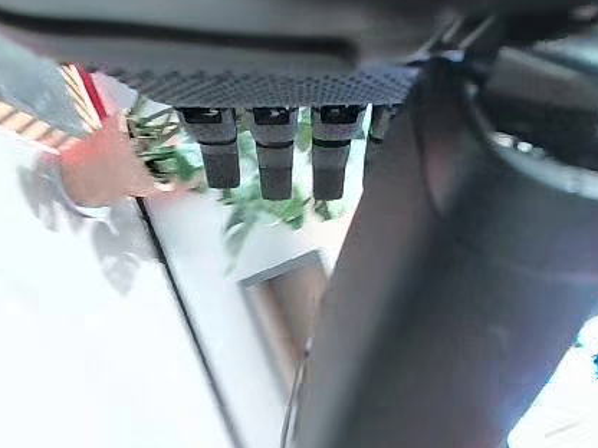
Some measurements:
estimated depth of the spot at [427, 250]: 5.0 cm
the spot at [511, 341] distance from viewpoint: 5.4 cm
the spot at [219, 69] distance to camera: 6.2 cm
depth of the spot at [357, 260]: 6.4 cm
